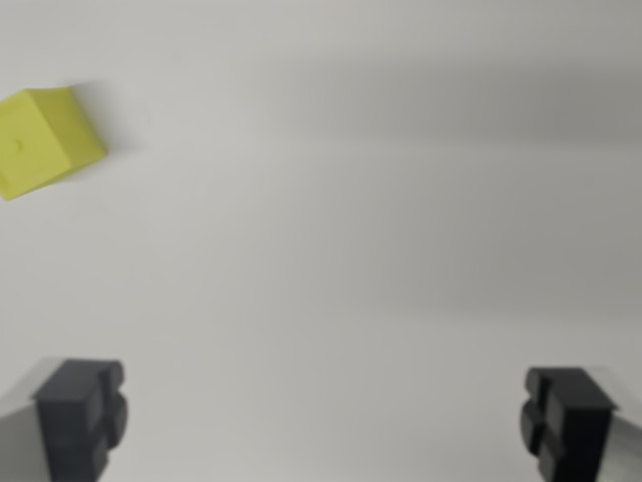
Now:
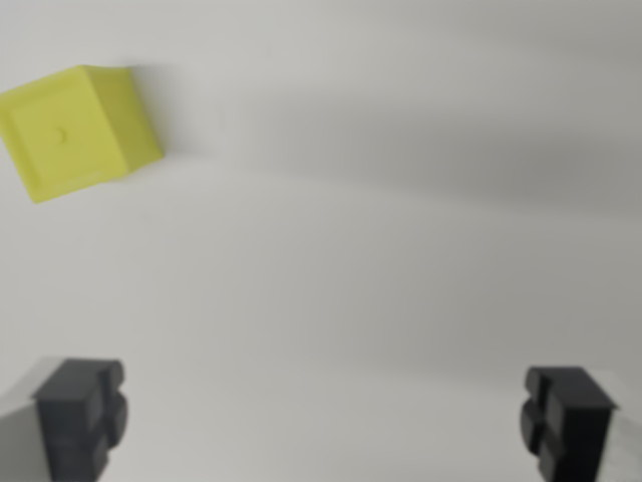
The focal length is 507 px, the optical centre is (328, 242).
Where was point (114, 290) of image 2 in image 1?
[86, 271]
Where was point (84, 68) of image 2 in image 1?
[28, 91]
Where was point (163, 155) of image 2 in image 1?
[106, 153]
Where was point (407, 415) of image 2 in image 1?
[344, 348]
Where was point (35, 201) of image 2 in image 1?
[6, 200]
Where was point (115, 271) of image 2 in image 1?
[85, 255]
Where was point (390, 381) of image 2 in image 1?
[325, 321]
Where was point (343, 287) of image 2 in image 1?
[272, 246]
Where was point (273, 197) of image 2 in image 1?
[202, 177]
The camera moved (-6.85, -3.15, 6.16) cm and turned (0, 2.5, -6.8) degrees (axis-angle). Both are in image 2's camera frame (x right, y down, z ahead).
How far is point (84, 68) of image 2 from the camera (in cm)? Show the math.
Match in image 1: (28, 91)
Lens distortion: small
Without the rotation = (28, 91) rotated by (0, -2.5, 6.8) degrees = (18, 50)
Disparity in x = 18 - 84 = -66 px
Pixels from centre = 18 - 328 = -310 px
Depth = (focal length * move right - pixels from centre * move ahead) / disparity = (507 * (-6.85) - (-310) * 6.16) / (-66) = (-3472.95 - (-1909.6)) / (-66) = -1563.35 / (-66) = 23.7 cm
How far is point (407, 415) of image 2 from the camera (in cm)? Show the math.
Match in image 1: (344, 348)
Lens distortion: small
Without the rotation = (344, 348) rotated by (0, -2.5, 6.8) degrees = (309, 348)
Disparity in x = 309 - 407 = -98 px
Pixels from centre = 309 - 328 = -19 px
Depth = (focal length * move right - pixels from centre * move ahead) / disparity = (507 * (-6.85) - (-19) * 6.16) / (-98) = (-3472.95 - (-117.04)) / (-98) = -3355.91 / (-98) = 34.2 cm
